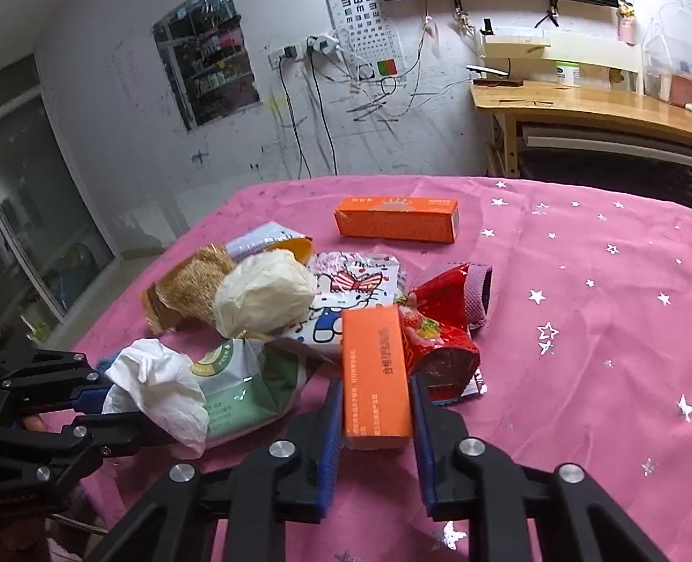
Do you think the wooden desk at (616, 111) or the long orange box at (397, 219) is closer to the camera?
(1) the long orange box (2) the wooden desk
1

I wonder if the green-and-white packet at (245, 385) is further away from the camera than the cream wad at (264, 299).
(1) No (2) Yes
1

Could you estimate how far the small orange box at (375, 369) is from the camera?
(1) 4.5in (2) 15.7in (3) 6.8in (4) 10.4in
1

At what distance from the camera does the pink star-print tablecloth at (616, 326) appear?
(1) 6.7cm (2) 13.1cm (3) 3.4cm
2

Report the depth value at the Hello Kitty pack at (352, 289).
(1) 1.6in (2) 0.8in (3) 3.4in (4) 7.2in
4

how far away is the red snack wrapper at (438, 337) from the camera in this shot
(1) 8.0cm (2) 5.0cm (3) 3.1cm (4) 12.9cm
4

